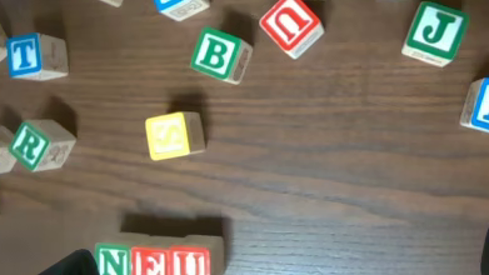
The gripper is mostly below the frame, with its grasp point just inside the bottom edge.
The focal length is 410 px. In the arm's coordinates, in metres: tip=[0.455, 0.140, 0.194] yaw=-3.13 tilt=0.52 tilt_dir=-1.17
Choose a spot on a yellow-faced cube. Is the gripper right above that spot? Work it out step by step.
Yellow-faced cube: pixel (174, 129)
Where the gripper would land: (337, 187)
Gap right in the image ≈ -0.112 m
Gap up in the image ≈ 0.040 m
Image right, in the arm's axes = (cos(yaw), sin(yaw)) = (cos(-3.13), sin(-3.13)) = (-1.000, -0.012)
Image up, in the arm's axes = (-sin(yaw), cos(yaw)) = (0.012, -1.000)
Move = gap right * image right + gap up * image up = -0.112 * (-1.000, -0.012) + 0.040 * (0.012, -1.000) = (0.112, -0.039) m
Target = tip + move = (0.455, 0.140) + (0.112, -0.039) = (0.567, 0.101) m
Length of the move = sqrt(0.112^2 + (-0.039)^2) = 0.119 m
Lined up (within 0.02 m)? 0.119 >= 0.02, so no
